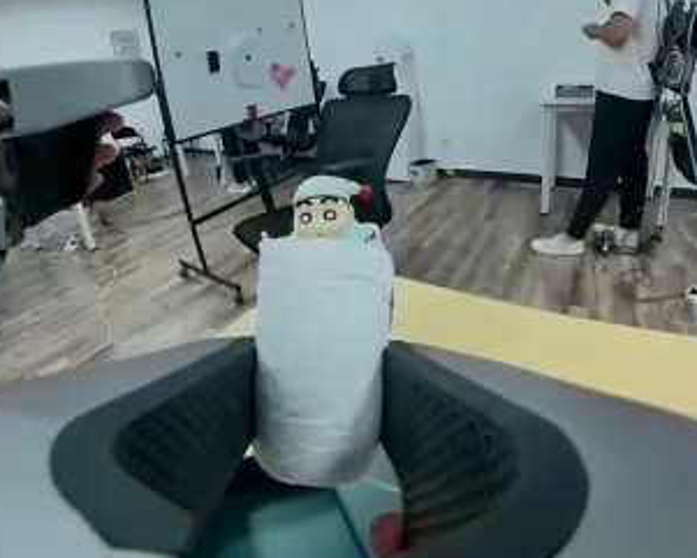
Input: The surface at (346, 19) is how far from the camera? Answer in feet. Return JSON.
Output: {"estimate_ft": 8.1}
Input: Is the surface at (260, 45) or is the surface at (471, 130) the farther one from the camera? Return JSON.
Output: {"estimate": "surface at (471, 130)"}
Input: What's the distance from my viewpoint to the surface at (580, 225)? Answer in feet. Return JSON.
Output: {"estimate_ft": 5.3}
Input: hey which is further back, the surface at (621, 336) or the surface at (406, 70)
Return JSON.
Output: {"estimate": "surface at (406, 70)"}
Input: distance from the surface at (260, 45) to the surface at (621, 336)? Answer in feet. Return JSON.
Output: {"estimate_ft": 6.7}
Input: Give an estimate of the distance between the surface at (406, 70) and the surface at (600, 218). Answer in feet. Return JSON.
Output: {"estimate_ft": 5.9}
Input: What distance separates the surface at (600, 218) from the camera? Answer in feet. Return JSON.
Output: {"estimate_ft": 6.3}
